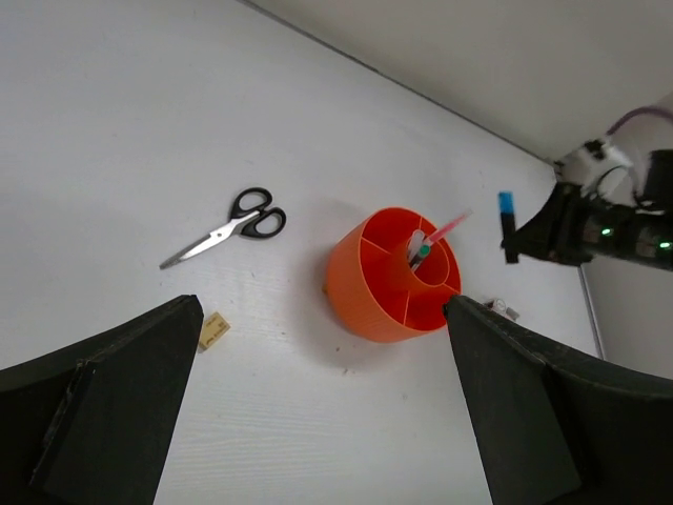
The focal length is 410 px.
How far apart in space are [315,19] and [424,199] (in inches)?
13.25

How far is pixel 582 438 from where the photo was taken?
0.068 meters

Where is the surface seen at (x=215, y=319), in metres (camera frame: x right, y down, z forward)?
(-0.124, 0.061, 0.410)

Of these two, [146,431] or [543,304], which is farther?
[543,304]

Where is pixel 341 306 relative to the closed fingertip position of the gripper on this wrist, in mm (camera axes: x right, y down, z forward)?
(8, 38, 312)

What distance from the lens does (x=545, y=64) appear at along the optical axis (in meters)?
0.723

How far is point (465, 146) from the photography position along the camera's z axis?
30.77 inches

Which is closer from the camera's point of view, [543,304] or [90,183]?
[90,183]

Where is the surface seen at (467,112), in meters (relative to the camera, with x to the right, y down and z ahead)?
(0.259, -0.296, 0.828)

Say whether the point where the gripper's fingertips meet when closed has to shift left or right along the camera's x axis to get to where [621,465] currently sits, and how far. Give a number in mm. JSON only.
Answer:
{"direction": "right", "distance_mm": 48}

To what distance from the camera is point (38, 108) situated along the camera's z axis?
15.87 inches

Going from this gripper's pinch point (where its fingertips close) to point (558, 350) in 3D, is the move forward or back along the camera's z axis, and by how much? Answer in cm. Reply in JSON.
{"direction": "back", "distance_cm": 5.8}

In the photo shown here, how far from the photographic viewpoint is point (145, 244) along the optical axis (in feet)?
1.348

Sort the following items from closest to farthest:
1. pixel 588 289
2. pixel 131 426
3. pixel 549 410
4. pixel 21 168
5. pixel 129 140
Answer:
pixel 549 410 → pixel 131 426 → pixel 21 168 → pixel 129 140 → pixel 588 289

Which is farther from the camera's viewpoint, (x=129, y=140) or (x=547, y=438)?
(x=129, y=140)

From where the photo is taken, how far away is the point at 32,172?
381 millimetres

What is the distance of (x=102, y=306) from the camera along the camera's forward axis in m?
0.372

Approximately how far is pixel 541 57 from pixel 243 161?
22.07 inches

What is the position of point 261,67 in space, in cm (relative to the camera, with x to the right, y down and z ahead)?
(-11.1, -26.9, 57.8)

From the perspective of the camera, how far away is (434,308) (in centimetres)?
48.7

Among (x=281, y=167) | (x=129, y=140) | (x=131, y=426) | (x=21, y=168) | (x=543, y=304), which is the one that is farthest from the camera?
(x=543, y=304)

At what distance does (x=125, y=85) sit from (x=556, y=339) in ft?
2.461

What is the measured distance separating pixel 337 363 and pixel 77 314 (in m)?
0.266

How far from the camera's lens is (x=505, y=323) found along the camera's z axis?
0.110 metres

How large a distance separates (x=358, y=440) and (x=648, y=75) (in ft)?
2.652

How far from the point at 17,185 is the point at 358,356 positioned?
0.385 m

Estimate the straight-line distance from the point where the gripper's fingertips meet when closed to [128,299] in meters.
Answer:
0.305
